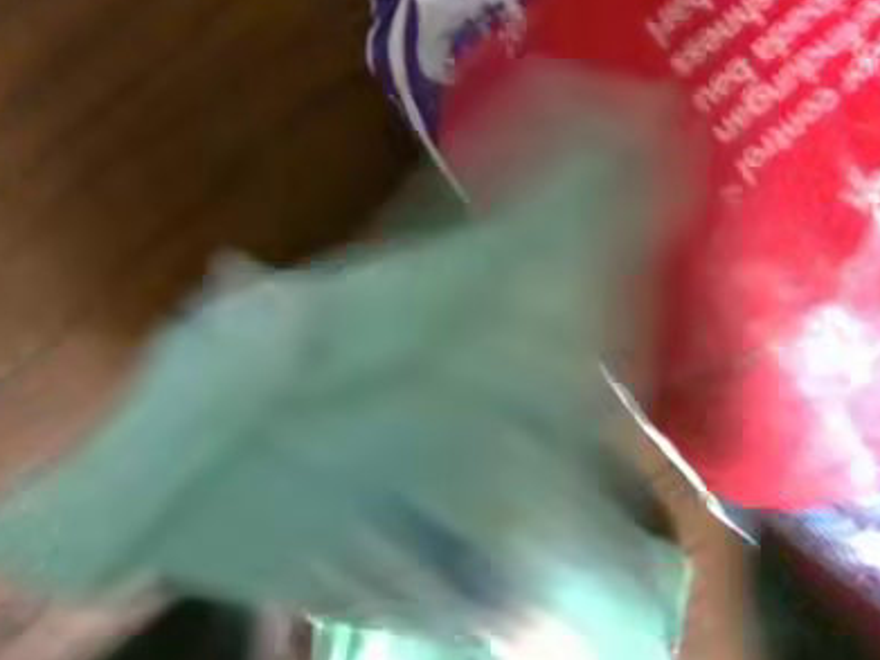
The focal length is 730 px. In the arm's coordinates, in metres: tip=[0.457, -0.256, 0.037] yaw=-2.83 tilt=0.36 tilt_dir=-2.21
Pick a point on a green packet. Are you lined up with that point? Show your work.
Green packet: at (379, 433)
Going straight down, the gripper lands at: (476, 573)
Gap right in the picture ≈ -0.011 m
Gap up in the picture ≈ 0.020 m
Picture right, in the arm's axes = (cos(yaw), sin(yaw)) = (cos(-2.83), sin(-2.83)) = (-0.952, -0.307)
Picture up, in the arm's axes = (-sin(yaw), cos(yaw)) = (0.307, -0.952)
Move = gap right × picture right + gap up × picture up = -0.011 × (-0.952, -0.307) + 0.020 × (0.307, -0.952) = (0.017, -0.016) m
New position = tip + move = (0.457, -0.256) + (0.017, -0.016) = (0.474, -0.272) m
Length of the move = √(0.017² + (-0.016)²) = 0.023 m
Lined up (within 0.02 m)? 0.023 ≥ 0.02, so no
